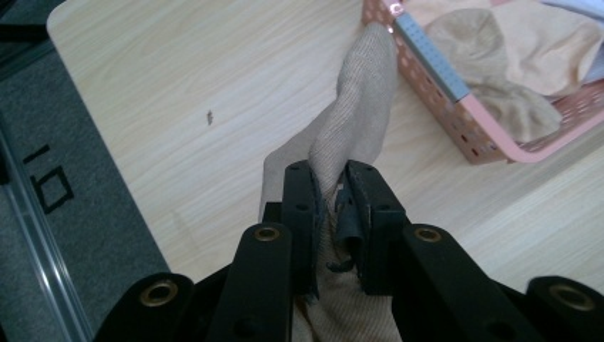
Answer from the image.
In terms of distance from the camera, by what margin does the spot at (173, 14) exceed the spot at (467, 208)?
About 5.2 centimeters

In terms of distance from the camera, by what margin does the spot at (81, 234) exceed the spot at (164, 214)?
About 67.3 centimeters

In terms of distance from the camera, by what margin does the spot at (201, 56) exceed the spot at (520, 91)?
About 9.4 centimeters

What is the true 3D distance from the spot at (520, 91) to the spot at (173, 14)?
About 35.4 centimeters

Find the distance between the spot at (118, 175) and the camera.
About 100.0 centimeters

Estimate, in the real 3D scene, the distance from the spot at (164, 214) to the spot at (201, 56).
About 17.4 centimeters

